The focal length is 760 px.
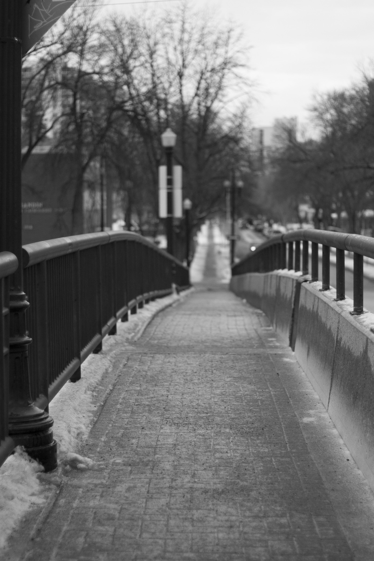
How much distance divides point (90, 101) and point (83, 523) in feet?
92.3

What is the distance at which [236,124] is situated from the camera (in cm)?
4288

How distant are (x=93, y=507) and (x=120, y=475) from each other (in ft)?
1.43

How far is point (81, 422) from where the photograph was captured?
16.1 feet

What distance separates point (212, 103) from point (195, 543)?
1580 inches

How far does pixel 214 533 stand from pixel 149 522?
1.03 feet

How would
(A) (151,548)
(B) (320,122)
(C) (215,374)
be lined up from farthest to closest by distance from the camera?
(B) (320,122) > (C) (215,374) > (A) (151,548)

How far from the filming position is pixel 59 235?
35344mm

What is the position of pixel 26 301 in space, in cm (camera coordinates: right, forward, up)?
(-85, 403, -11)

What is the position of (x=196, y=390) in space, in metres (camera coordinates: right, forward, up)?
(0.08, 5.95, -0.86)

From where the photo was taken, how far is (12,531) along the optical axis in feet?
10.9

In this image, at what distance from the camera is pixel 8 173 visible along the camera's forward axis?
4008 mm

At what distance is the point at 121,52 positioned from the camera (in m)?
33.8

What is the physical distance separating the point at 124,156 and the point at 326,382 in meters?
25.6

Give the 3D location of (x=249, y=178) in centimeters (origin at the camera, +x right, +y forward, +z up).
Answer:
(436, 5319, 710)

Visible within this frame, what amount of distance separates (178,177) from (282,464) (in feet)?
60.6

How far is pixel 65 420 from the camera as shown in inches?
191

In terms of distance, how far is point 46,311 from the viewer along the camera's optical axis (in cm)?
470

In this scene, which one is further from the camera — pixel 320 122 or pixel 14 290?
pixel 320 122

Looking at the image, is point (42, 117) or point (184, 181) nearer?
point (42, 117)

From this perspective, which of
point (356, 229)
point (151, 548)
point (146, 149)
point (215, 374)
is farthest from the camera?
point (356, 229)

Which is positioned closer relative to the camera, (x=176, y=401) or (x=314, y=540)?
(x=314, y=540)

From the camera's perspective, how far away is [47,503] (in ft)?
12.0
